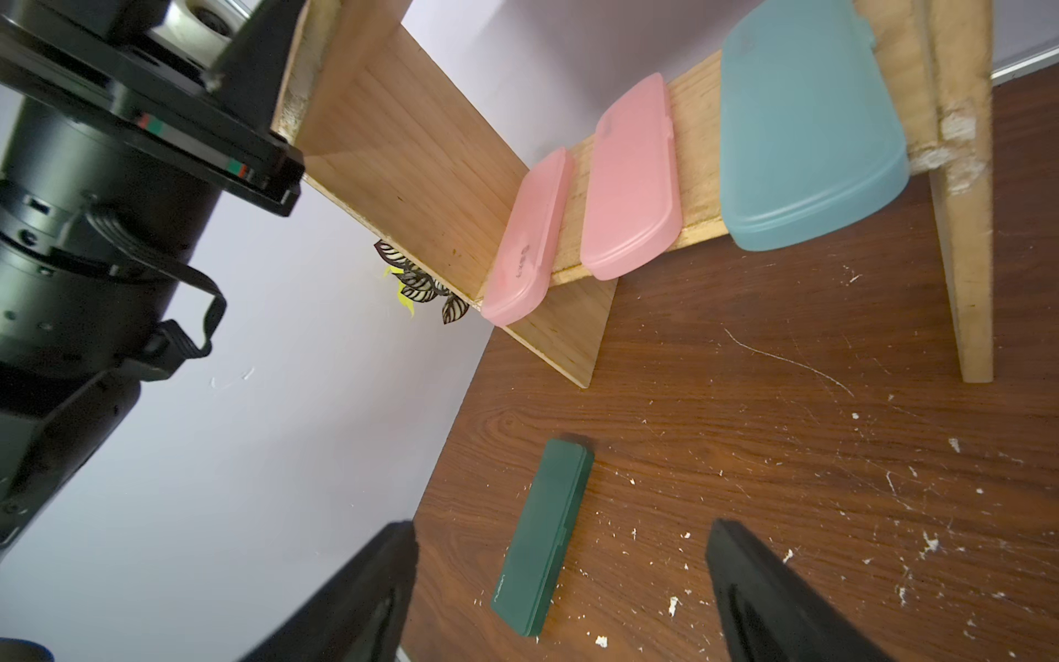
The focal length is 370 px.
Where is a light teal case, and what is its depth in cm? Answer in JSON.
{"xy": [814, 153], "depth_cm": 17.2}
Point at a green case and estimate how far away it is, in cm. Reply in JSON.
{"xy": [535, 557], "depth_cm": 43.1}
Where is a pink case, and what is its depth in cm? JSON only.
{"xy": [520, 279], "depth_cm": 32.7}
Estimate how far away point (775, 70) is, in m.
0.224
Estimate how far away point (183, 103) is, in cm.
14.2
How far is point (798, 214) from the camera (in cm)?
16.8
